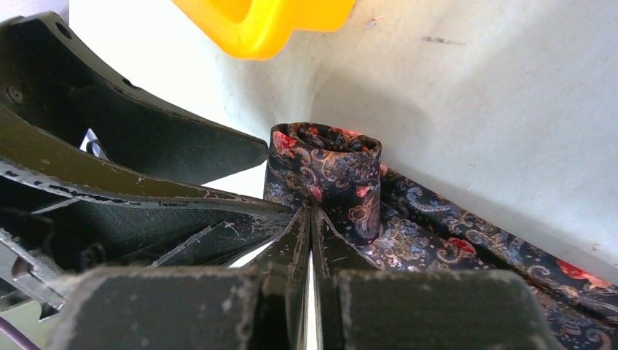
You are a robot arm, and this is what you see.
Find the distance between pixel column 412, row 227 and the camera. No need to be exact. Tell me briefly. Estimated at 142 millimeters.
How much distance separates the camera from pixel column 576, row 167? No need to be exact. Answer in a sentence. Its depth is about 107 millimeters.
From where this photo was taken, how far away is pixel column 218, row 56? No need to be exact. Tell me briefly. Close to 214 millimeters.
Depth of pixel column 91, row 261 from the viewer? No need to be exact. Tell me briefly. 109 millimeters, roughly.
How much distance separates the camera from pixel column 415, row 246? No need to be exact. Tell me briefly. Approximately 142 millimeters.
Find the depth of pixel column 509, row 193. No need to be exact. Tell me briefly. Maybe 122 millimeters.
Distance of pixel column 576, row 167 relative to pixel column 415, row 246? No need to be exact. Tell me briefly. Somewhere around 66 millimeters.
